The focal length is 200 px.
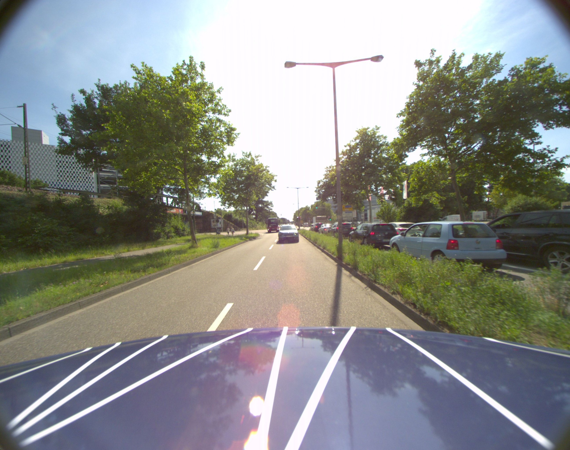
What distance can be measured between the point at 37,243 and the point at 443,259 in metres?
21.0

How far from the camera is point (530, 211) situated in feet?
54.5

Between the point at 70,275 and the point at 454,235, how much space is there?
39.4ft

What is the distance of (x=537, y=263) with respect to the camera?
227 inches

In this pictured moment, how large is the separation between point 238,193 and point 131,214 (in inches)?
471

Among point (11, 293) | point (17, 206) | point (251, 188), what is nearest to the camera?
point (11, 293)

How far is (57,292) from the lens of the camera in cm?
475

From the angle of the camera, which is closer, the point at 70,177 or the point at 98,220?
the point at 98,220

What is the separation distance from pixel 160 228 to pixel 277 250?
66.2 ft

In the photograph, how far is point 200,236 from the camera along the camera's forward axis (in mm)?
32187

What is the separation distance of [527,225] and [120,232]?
29885 mm

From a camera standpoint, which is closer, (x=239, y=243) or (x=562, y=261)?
(x=562, y=261)

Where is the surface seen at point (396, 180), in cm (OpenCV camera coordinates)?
(1346, -573, 2434)

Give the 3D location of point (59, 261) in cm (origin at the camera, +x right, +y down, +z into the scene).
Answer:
(-1185, 180, 1047)

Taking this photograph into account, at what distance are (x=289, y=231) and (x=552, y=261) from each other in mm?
14464

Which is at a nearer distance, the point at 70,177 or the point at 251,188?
the point at 251,188

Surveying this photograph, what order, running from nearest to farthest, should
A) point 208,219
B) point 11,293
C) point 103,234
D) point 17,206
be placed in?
point 11,293 → point 17,206 → point 103,234 → point 208,219

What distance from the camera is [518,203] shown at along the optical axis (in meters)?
17.0

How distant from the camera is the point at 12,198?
1720 centimetres

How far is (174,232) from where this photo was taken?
28.2 m

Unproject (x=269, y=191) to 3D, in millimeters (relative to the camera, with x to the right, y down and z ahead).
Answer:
(-2731, -5704, 32191)

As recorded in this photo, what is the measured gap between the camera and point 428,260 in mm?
6191

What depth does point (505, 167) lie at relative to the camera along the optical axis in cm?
1140
